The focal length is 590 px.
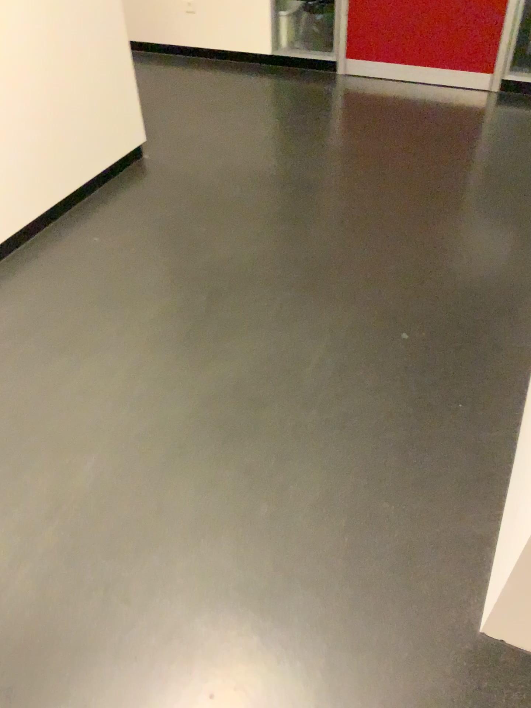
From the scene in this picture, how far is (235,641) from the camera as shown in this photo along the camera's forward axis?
1.30m

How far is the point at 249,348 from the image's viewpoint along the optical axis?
201cm

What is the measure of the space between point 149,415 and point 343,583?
0.77 m

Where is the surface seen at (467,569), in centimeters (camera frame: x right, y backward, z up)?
(48, -141, -53)

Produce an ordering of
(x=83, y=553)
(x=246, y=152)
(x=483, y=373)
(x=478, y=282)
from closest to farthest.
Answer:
(x=83, y=553) < (x=483, y=373) < (x=478, y=282) < (x=246, y=152)

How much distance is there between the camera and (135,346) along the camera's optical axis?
80.5 inches

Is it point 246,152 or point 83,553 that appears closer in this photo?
point 83,553

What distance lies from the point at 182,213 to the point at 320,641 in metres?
1.96

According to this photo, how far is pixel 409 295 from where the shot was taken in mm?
2189

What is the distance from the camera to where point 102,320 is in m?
2.15

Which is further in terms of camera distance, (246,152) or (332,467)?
(246,152)

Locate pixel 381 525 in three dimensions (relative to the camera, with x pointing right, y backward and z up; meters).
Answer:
(0.30, -1.50, -0.45)

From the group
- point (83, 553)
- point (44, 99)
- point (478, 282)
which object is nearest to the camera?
point (83, 553)

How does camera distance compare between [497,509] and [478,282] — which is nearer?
[497,509]

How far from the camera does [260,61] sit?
13.8 ft

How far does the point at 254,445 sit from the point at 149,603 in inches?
20.3

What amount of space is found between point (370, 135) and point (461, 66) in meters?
0.91

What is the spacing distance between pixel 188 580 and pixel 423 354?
3.42 feet

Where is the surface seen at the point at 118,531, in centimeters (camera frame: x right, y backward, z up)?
(-37, -151, -47)

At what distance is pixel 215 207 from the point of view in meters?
2.73

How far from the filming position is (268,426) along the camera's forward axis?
1.76 m

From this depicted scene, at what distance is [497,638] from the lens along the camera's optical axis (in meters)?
1.26

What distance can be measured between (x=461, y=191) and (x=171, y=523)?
2.08 meters
